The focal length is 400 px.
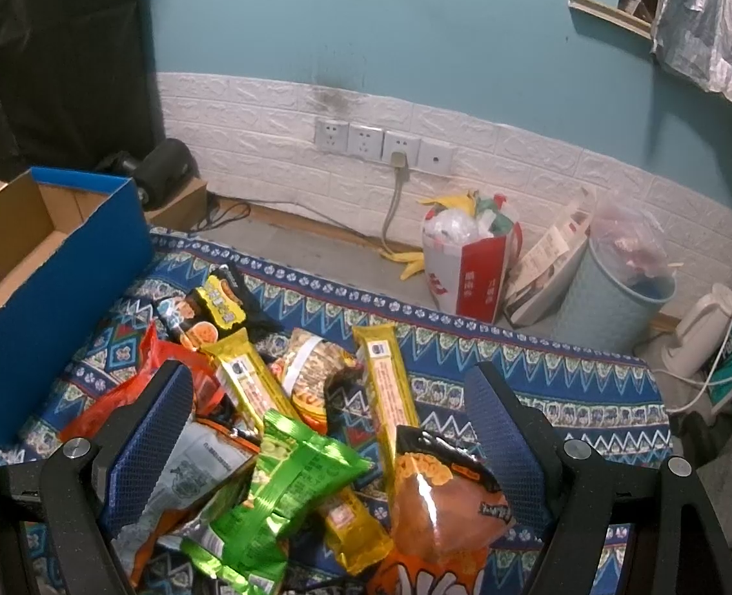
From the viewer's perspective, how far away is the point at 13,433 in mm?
242

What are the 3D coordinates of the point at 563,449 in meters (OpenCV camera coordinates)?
(0.044, 0.034, 0.076)

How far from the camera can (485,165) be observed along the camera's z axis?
827 millimetres

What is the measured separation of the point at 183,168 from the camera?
999 millimetres

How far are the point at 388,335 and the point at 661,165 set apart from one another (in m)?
0.786

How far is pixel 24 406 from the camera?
256 millimetres

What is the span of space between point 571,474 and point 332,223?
40.82 inches

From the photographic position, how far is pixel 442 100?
76.3 centimetres

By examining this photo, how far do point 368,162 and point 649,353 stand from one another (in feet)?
3.019

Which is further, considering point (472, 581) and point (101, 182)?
point (101, 182)

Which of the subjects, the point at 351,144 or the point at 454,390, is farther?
the point at 351,144

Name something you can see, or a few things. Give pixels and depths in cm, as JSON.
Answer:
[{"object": "crinkled green bag", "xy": [283, 498], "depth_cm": 21.6}, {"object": "puffy orange bag", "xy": [438, 530], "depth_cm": 19.2}]

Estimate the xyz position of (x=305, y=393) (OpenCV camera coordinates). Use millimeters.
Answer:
(-48, 79, 316)

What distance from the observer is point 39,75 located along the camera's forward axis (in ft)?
1.735

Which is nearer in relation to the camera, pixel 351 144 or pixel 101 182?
pixel 101 182

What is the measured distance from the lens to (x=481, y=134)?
782 mm

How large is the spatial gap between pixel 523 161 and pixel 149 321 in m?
0.781

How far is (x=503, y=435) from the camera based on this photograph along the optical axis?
0.090 metres
